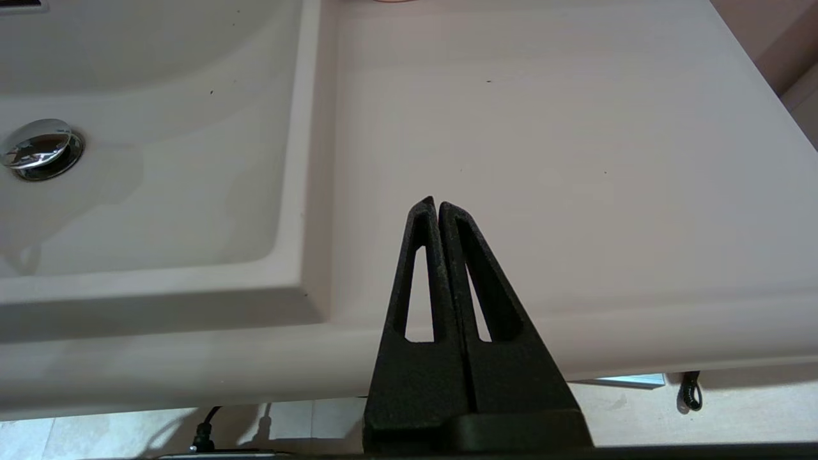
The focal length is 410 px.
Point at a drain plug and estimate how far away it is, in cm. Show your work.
Position in the image: (41, 149)
Edge pixels: (16, 174), (67, 123)
Apparent size = sqrt((67 - 16)**2 + (174 - 123)**2) = 72 px
Real size ~ 6.4 cm
Depth = focal length * real size / apparent size = 410 * 6.4 / 72 = 36.4 cm
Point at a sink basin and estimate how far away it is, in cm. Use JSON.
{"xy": [169, 240], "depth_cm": 32.2}
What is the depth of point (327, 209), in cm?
27.4
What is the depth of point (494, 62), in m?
0.36
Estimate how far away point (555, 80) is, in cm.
34.4
